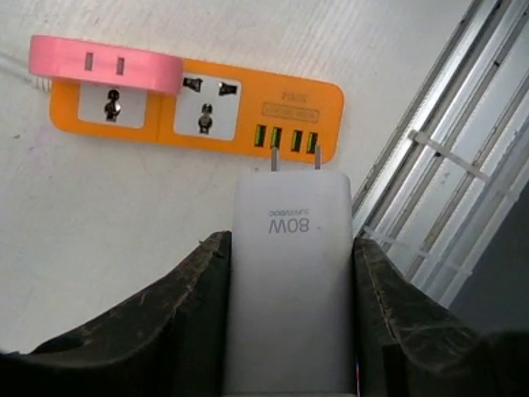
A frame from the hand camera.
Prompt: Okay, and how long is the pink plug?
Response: 63 millimetres

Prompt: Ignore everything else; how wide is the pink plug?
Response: 16 millimetres

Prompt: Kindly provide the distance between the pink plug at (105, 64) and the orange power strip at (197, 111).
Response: 74 millimetres

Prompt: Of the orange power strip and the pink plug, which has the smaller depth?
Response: The pink plug

